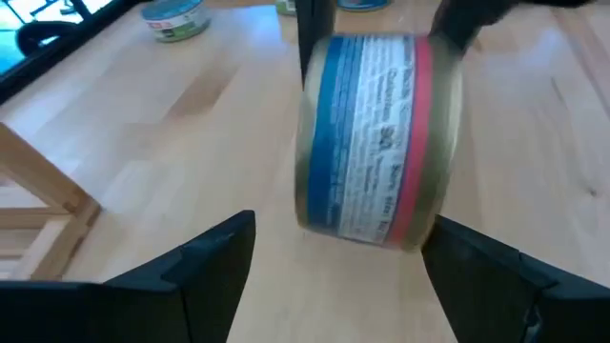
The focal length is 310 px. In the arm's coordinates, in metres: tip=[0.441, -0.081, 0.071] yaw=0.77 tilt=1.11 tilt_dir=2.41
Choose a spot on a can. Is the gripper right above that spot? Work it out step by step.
Can: pixel (176, 18)
Spot straight below the gripper: (345, 307)
Gap right in the picture ~ -0.192 m
Gap up in the picture ~ 0.370 m
Picture right, in the arm's axes = (cos(yaw), sin(yaw)) = (cos(0.77), sin(0.77)) = (0.718, 0.696)
Picture up, in the arm's axes = (-sin(yaw), cos(yaw)) = (-0.696, 0.718)
Move = gap right * picture right + gap up * picture up = -0.192 * (0.718, 0.696) + 0.370 * (-0.696, 0.718) = (-0.395, 0.132) m
New position = tip + move = (0.441, -0.081) + (-0.395, 0.132) = (0.046, 0.051) m
Distance to move = sqrt((-0.395)**2 + 0.132**2) = 0.416 m
Lined up (within 0.02 m)? 0.416 >= 0.02, so no
